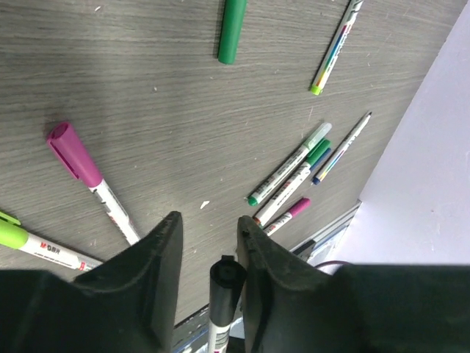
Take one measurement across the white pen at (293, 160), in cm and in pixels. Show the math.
Actual size ≈ 13.2 cm
Edge pixels: (250, 204), (330, 124)
Apparent size = √((330 − 250)² + (204 − 124)²) = 113 px
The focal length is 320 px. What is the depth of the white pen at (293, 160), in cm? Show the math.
Distance from the camera = focal length × actual size ÷ apparent size = 320 × 13.2 ÷ 113 = 37.4 cm
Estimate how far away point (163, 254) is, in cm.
9.2
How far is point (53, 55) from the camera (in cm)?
14.1
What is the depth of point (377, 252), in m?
0.755
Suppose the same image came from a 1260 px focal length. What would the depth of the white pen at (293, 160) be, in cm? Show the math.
Distance from the camera = focal length × actual size ÷ apparent size = 1260 × 13.2 ÷ 113 = 147.2 cm
